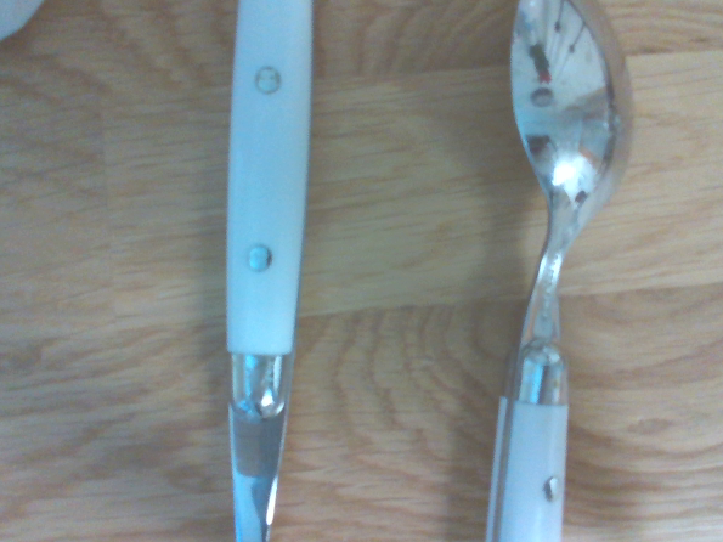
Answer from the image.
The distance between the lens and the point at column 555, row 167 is 14.6 cm.
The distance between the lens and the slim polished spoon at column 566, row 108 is 14.5 cm.
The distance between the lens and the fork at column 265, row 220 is 14.6 cm.
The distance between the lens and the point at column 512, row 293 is 16.2 cm.
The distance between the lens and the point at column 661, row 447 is 16.4 cm.
